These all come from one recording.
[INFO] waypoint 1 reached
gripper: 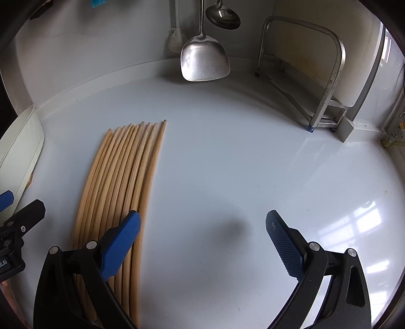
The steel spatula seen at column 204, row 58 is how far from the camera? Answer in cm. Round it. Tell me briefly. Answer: It's roughly 23 centimetres from the lens.
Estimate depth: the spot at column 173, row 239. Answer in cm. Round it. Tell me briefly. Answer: Maybe 12 centimetres.
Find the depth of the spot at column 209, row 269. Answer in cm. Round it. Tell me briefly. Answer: Around 10 centimetres.
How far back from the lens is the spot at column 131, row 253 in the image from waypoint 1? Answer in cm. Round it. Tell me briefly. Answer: Roughly 11 centimetres from the viewpoint.
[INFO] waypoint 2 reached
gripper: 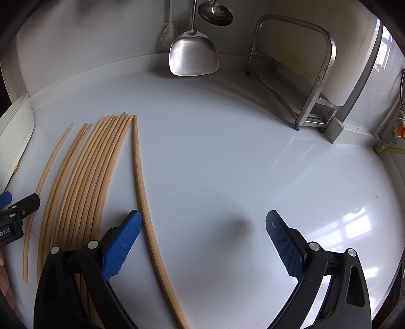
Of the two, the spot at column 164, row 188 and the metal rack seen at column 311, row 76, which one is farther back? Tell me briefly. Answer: Looks like the metal rack seen at column 311, row 76.
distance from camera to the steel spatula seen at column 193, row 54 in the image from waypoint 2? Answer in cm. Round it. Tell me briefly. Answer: Close to 22 centimetres.
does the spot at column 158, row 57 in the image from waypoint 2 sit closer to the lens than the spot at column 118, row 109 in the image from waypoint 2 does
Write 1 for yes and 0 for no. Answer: 0
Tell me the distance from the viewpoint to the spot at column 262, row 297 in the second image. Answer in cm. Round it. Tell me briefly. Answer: Looks like 8 centimetres.
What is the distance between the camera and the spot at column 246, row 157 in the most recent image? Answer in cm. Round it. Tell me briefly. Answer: Estimated at 16 centimetres.
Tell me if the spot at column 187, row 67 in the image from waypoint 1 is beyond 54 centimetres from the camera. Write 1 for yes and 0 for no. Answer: 0
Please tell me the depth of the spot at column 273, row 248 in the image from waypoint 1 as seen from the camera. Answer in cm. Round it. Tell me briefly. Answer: About 11 centimetres from the camera.
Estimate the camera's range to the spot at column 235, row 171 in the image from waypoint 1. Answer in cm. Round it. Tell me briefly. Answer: Its depth is about 16 centimetres.
